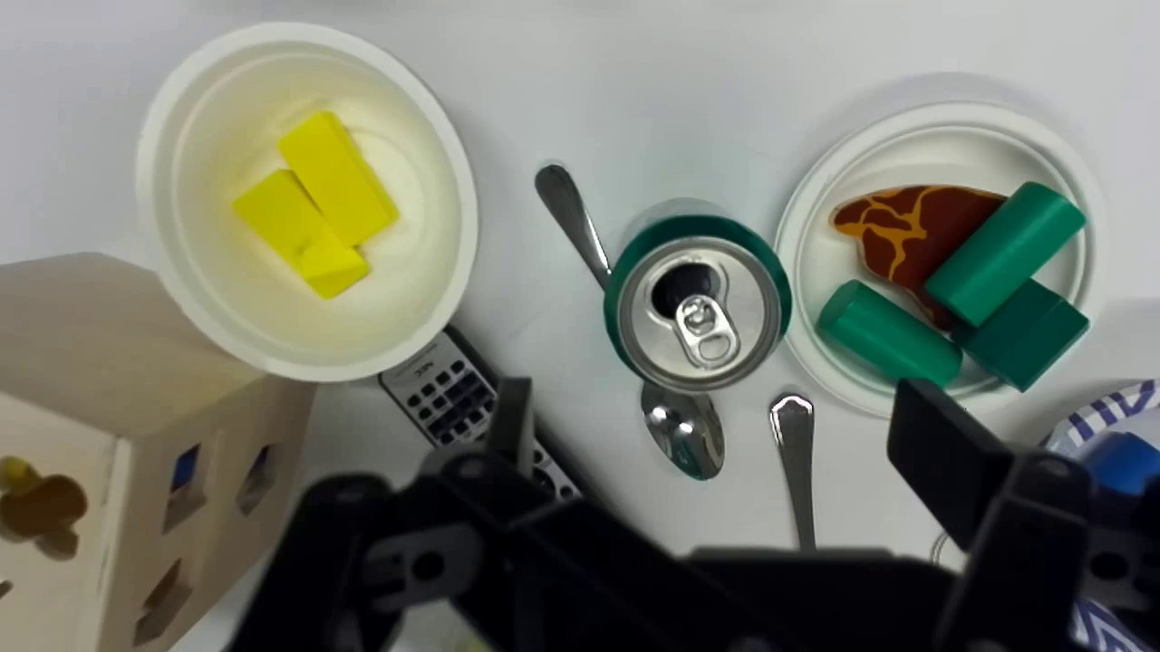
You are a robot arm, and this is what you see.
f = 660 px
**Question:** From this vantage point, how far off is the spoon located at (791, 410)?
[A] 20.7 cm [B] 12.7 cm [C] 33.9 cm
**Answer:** [C] 33.9 cm

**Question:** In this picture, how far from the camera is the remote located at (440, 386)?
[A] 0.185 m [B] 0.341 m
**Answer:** [B] 0.341 m

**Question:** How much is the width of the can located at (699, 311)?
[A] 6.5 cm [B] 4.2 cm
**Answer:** [A] 6.5 cm

